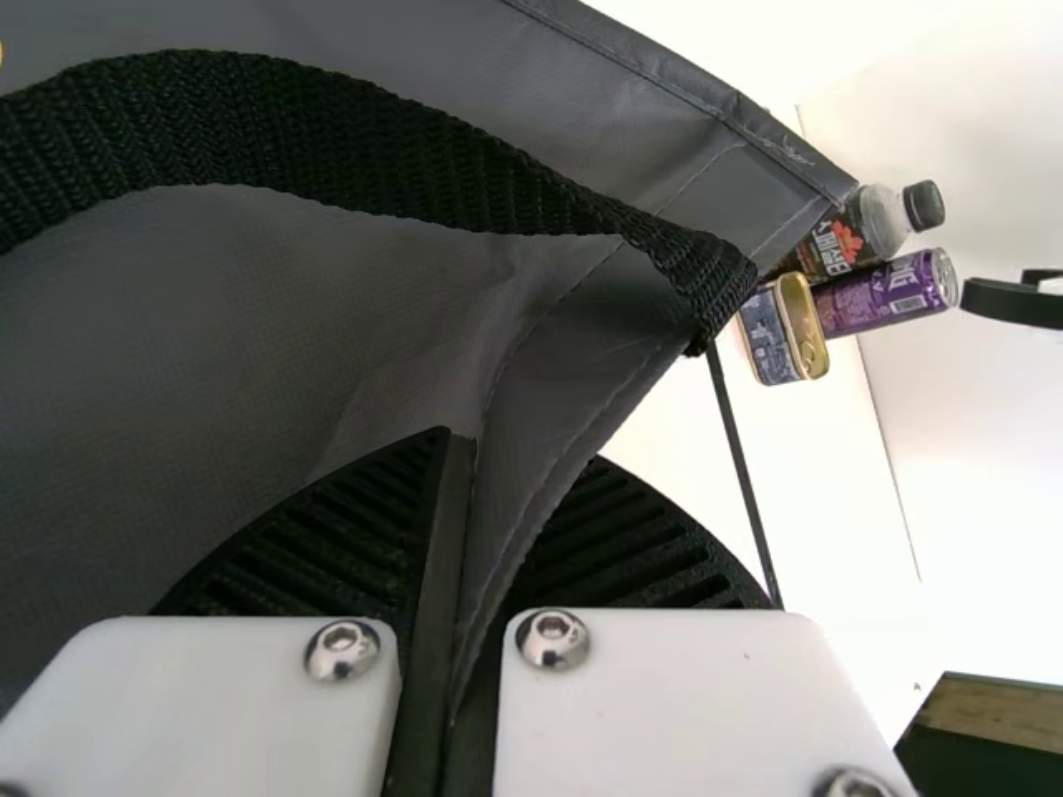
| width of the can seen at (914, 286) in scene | 4.9 cm |
